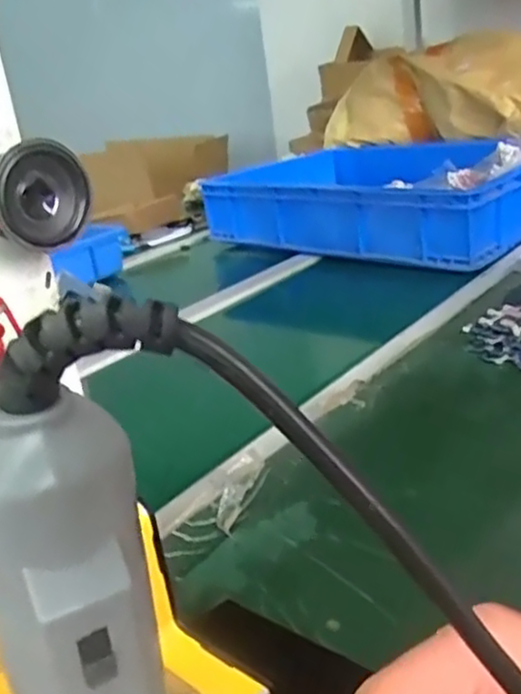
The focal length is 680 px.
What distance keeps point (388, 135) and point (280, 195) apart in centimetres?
48.2

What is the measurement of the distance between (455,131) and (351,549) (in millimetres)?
1135

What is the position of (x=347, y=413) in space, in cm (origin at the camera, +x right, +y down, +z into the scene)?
(7.8, 5.9, 60.1)

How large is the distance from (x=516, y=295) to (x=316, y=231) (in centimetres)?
39.8

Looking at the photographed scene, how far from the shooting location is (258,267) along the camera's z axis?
4.087 feet

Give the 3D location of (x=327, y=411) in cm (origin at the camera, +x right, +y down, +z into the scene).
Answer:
(6.0, 5.7, 60.4)

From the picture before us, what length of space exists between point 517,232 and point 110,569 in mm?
1042

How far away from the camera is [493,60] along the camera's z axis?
1306 mm

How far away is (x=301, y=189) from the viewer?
1.116 metres

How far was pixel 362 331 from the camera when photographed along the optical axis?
1.148 meters

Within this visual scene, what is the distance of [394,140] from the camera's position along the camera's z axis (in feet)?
4.869

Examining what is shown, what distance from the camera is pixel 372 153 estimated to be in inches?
56.65

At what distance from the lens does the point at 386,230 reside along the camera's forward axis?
1029 millimetres

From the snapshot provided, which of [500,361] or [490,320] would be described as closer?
[500,361]

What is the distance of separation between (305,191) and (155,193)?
5.034 feet

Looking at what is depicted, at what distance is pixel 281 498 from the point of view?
0.513m

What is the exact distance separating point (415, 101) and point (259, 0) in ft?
4.669

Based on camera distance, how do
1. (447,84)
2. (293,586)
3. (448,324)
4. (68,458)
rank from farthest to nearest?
(447,84) → (448,324) → (293,586) → (68,458)

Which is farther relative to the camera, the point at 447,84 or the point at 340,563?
the point at 447,84

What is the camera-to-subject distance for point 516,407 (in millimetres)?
604

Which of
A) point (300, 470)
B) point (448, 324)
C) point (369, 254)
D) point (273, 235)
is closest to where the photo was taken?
point (300, 470)

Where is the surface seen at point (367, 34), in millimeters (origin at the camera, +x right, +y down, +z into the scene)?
(367, -1067, 2296)

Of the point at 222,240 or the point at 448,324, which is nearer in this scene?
the point at 448,324
